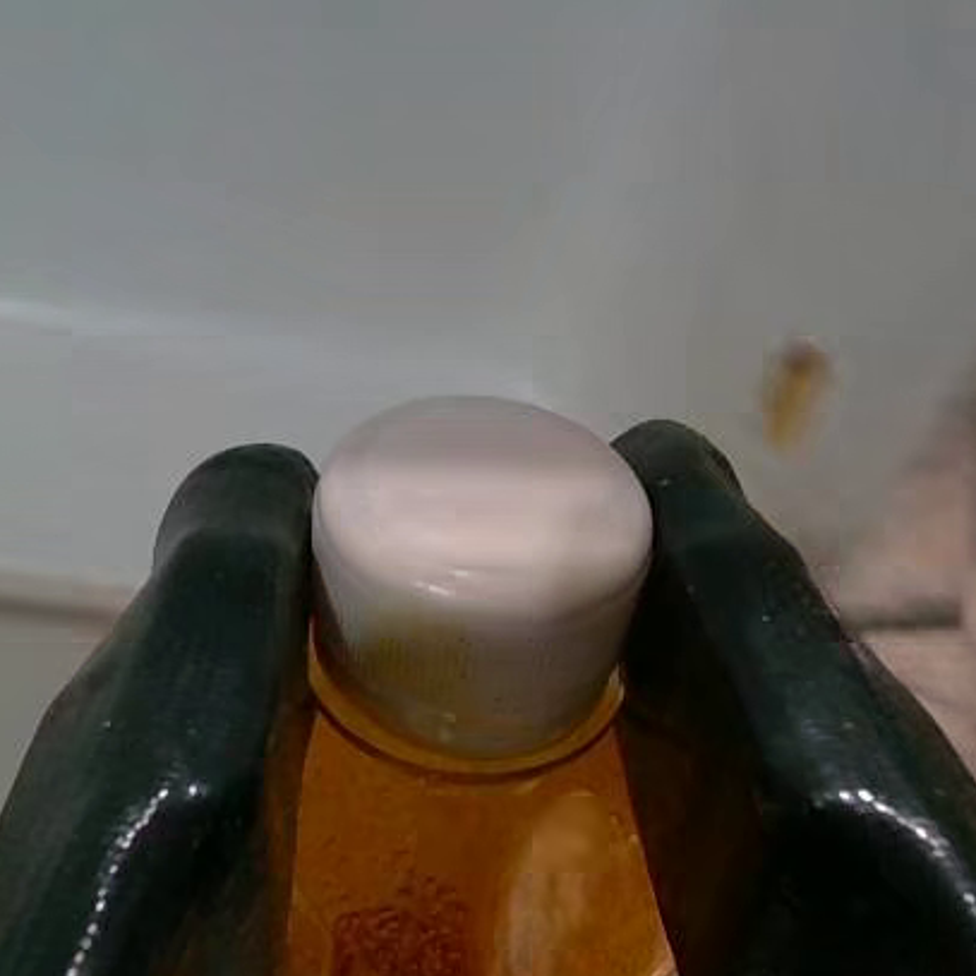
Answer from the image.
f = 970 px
What's the distance to the orange bottle from the camera position?
Options: 14.3cm | 8.7cm | 23.6cm
=> 8.7cm
Is the pale whitish cap small enough across to fit a 1cm opening?
Options: No | Yes
=> No
Depth reading at the pale whitish cap?
Options: 1.7cm | 3.5cm | 7.4cm
=> 7.4cm
